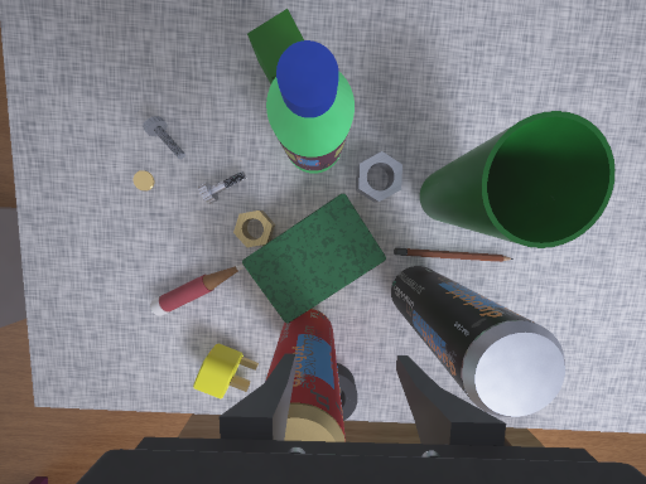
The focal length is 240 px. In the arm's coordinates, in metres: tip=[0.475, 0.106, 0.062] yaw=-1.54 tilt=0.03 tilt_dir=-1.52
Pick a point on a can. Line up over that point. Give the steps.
Can: at (312, 380)
Spot straight below the gripper: (333, 291)
Gap right in the picture ≈ -0.017 m
Gap up in the picture ≈ -0.028 m
Picture right, in the arm's axes = (cos(yaw), sin(yaw)) = (cos(-1.54), sin(-1.54)) = (0.031, -1.000)
Picture up, in the arm's axes = (-sin(yaw), cos(yaw)) = (1.000, 0.031)
Move = gap right · picture right + gap up · picture up = -0.017 · (0.031, -1.000) + (-0.028) · (1.000, 0.031) = (-0.029, 0.016) m
Target = tip + move = (0.475, 0.106) + (-0.029, 0.016) = (0.446, 0.122) m
Length of the move = √((-0.029)² + 0.016²) = 0.033 m
Already lined up (within 0.02 m)? 0.033 ≥ 0.02, so no
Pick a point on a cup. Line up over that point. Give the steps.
Cup: at (528, 182)
Spot straight below the gripper: (333, 291)
Gap right in the picture ≈ 0.139 m
Gap up in the picture ≈ 0.095 m
Picture right, in the arm's axes = (cos(yaw), sin(yaw)) = (cos(-1.54), sin(-1.54)) = (0.031, -1.000)
Picture up, in the arm's axes = (-sin(yaw), cos(yaw)) = (1.000, 0.031)
Move = gap right · picture right + gap up · picture up = 0.139 · (0.031, -1.000) + 0.095 · (1.000, 0.031) = (0.099, -0.136) m
Target = tip + move = (0.475, 0.106) + (0.099, -0.136) = (0.574, -0.030) m
Length of the move = √(0.099² + (-0.136)²) = 0.168 m
Already lined up (within 0.02 m)? 0.168 ≥ 0.02, so no
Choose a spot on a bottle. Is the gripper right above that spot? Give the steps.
Bottle: at (311, 102)
Spot straight below the gripper: (333, 291)
Gap right in the picture ≈ -0.018 m
Gap up in the picture ≈ 0.124 m
Picture right, in the arm's axes = (cos(yaw), sin(yaw)) = (cos(-1.54), sin(-1.54)) = (0.031, -1.000)
Picture up, in the arm's axes = (-sin(yaw), cos(yaw)) = (1.000, 0.031)
Move = gap right · picture right + gap up · picture up = -0.018 · (0.031, -1.000) + 0.124 · (1.000, 0.031) = (0.123, 0.022) m
Target = tip + move = (0.475, 0.106) + (0.123, 0.022) = (0.598, 0.128) m
Length of the move = √(0.123² + 0.022²) = 0.125 m
Lined up (within 0.02 m)? 0.125 ≥ 0.02, so no
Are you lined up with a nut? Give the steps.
Nut: at (244, 228)
Spot straight below the gripper: (333, 291)
Gap right in the picture ≈ -0.085 m
Gap up in the picture ≈ 0.055 m
Picture right, in the arm's axes = (cos(yaw), sin(yaw)) = (cos(-1.54), sin(-1.54)) = (0.031, -1.000)
Picture up, in the arm's axes = (-sin(yaw), cos(yaw)) = (1.000, 0.031)
Move = gap right · picture right + gap up · picture up = -0.085 · (0.031, -1.000) + 0.055 · (1.000, 0.031) = (0.052, 0.087) m
Target = tip + move = (0.475, 0.106) + (0.052, 0.087) = (0.527, 0.193) m
Length of the move = √(0.052² + 0.087²) = 0.101 m
Lined up (within 0.02 m)? 0.101 ≥ 0.02, so no
